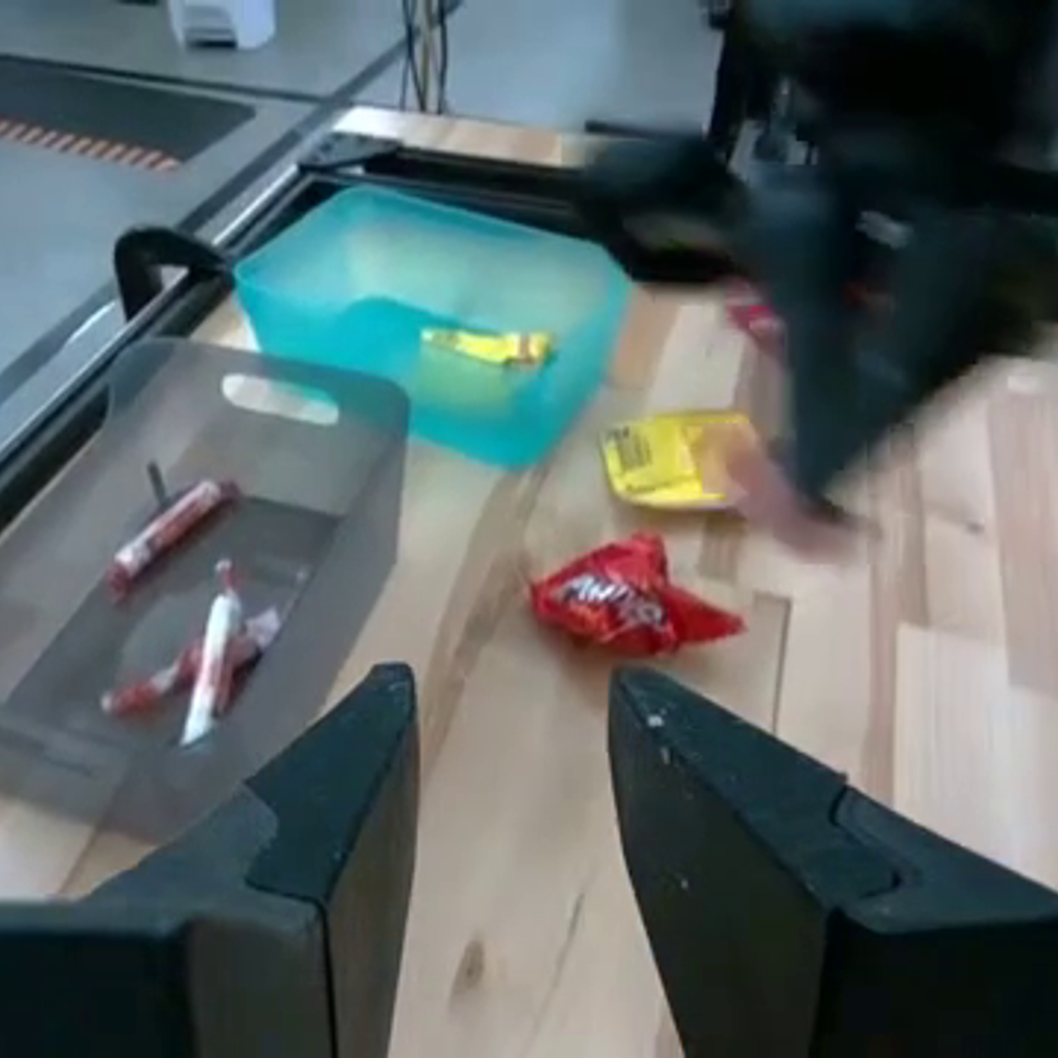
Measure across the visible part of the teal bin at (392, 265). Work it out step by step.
Physical span ≈ 20.1 cm
Opposite edges: (240, 267), (607, 372)
Apparent span = √((607 - 240)² + (372 - 267)²) = 382 px
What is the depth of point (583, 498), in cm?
46.5
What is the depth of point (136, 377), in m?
0.429
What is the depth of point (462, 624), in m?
0.410
